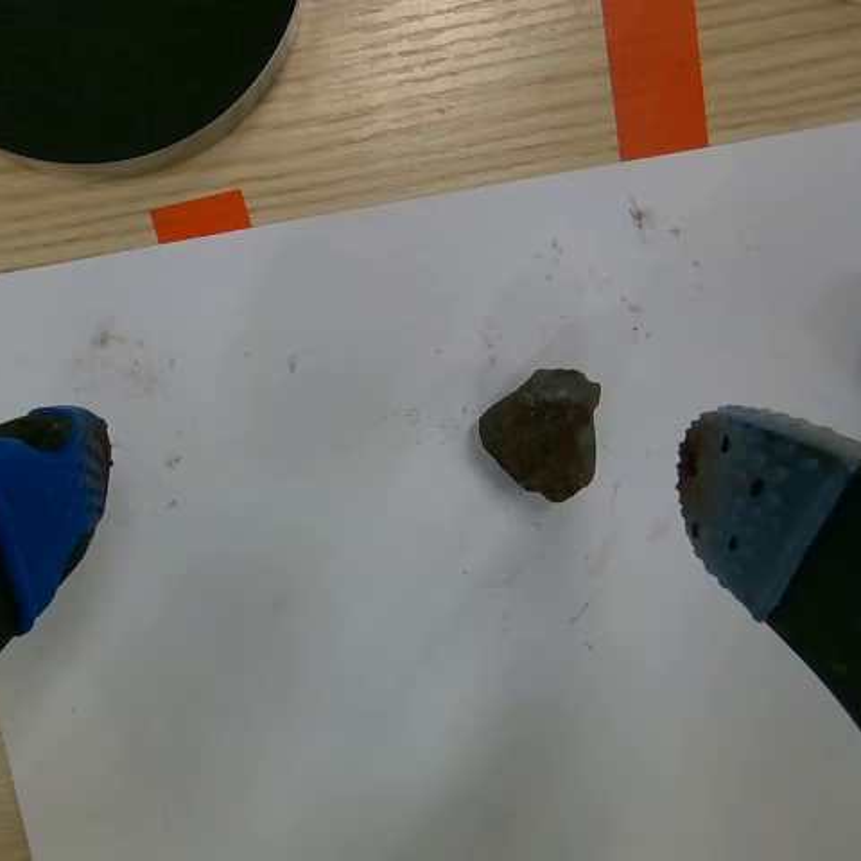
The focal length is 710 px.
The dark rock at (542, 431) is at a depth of 0.143 metres.
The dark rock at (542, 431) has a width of 0.027 metres.
